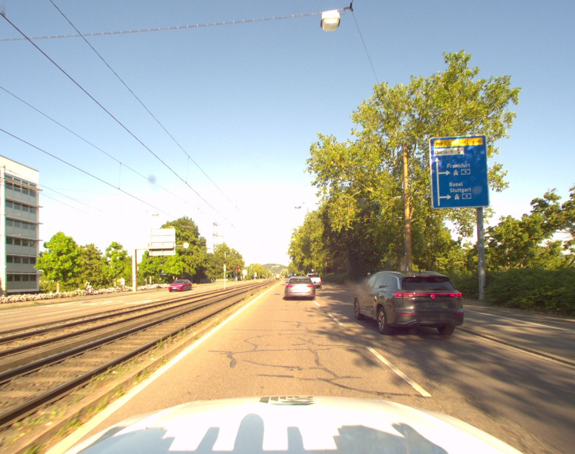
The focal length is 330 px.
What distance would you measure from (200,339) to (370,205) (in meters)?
28.1

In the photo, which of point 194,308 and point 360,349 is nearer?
point 360,349

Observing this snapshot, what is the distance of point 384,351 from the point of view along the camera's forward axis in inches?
250

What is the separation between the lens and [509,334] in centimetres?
783

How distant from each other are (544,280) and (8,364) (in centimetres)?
1575

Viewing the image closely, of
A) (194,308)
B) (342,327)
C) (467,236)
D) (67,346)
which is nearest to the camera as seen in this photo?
(67,346)

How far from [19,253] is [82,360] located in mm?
72927

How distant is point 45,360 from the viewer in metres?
6.06

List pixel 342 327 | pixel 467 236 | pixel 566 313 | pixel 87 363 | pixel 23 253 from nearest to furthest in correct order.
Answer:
pixel 87 363, pixel 342 327, pixel 566 313, pixel 467 236, pixel 23 253

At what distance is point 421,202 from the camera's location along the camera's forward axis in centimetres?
2596

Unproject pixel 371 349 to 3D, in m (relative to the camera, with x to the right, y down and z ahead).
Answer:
(1.72, 2.51, 6.52)

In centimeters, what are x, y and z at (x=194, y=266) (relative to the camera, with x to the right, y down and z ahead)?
(-2072, 888, 7196)

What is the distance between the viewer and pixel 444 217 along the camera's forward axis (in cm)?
3327

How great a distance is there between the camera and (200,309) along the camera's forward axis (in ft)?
55.4

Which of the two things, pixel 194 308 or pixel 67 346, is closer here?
pixel 67 346

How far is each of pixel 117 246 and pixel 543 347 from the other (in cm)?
4757

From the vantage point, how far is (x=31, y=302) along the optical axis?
90.3 feet

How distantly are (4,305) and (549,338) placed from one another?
32.4 meters

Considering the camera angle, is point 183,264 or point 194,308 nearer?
point 194,308

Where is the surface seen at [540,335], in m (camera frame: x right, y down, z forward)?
(5.94, 2.54, 7.54)

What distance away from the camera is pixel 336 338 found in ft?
24.8

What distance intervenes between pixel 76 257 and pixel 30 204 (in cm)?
4186

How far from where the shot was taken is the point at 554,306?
11.0m
